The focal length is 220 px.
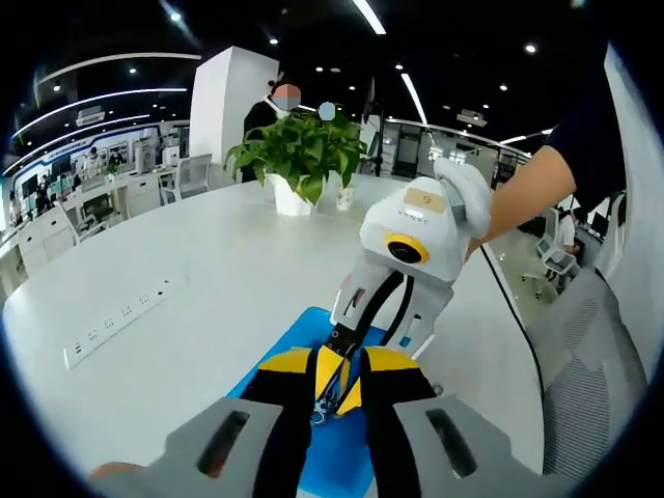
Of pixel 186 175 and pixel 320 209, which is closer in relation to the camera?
pixel 320 209

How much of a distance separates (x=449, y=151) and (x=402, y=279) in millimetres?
6093

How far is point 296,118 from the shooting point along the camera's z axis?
55.4 cm

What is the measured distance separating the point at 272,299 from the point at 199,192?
2.384 m

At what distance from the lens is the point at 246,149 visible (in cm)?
51.7

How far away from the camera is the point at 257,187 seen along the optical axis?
1.010m

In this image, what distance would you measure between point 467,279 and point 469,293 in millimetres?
54

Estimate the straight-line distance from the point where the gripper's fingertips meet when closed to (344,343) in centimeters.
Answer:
4.4

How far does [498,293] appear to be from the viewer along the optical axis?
1.176ft

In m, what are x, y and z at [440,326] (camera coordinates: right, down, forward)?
(0.153, 0.112, 0.282)

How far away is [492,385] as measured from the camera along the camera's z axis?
0.180 m

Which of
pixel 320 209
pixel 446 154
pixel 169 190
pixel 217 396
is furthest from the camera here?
pixel 446 154

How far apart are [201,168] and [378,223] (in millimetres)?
2571

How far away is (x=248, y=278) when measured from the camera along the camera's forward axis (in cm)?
35.0

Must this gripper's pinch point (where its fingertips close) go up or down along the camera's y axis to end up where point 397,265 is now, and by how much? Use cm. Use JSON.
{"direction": "up", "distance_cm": 4.7}

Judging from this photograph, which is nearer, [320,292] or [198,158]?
[320,292]

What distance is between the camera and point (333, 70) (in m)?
3.160

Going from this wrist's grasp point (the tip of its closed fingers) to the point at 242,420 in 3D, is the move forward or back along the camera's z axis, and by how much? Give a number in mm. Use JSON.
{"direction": "back", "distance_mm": 67}

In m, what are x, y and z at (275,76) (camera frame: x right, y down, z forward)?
(-1.022, -2.916, 2.717)

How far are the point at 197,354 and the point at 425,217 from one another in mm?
271

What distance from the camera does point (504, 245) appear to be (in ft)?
9.383

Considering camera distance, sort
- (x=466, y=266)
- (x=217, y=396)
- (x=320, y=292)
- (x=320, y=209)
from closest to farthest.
(x=217, y=396) < (x=320, y=292) < (x=466, y=266) < (x=320, y=209)

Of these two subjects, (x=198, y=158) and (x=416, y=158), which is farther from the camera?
(x=416, y=158)

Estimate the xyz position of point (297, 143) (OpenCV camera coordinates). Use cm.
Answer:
(-9.2, -25.1, 46.9)

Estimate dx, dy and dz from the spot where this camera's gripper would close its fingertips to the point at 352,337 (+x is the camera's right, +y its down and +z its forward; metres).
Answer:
(0.009, 0.009, 0.043)

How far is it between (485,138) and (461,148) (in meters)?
0.821

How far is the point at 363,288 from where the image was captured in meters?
0.174
